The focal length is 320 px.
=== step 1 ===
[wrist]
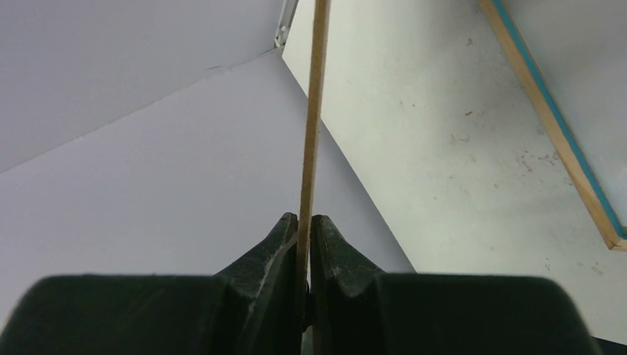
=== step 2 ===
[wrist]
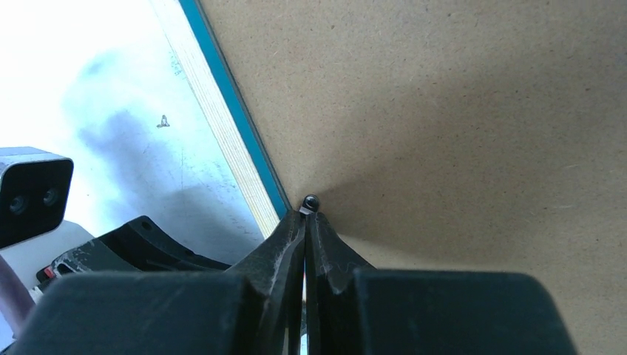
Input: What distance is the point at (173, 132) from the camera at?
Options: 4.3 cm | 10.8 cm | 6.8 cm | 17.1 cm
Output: 17.1 cm
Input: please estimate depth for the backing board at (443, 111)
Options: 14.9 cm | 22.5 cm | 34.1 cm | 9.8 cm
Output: 9.8 cm
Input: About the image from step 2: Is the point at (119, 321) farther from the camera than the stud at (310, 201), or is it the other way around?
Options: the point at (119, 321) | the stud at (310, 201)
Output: the stud at (310, 201)
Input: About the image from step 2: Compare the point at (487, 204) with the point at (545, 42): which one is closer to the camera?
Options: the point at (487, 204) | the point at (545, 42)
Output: the point at (545, 42)
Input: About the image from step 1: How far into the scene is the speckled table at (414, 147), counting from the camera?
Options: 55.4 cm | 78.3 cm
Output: 55.4 cm
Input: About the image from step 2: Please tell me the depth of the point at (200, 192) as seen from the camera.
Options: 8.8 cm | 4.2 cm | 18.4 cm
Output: 18.4 cm
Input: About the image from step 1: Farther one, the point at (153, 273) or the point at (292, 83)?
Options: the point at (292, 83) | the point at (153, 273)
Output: the point at (292, 83)
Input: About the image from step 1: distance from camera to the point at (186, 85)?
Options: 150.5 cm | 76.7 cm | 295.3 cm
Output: 76.7 cm
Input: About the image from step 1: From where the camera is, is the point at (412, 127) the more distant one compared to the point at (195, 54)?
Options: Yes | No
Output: No
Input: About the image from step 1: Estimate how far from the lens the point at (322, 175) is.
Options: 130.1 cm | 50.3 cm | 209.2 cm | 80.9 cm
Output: 80.9 cm
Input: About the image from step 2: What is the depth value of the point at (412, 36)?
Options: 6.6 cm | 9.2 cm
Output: 9.2 cm
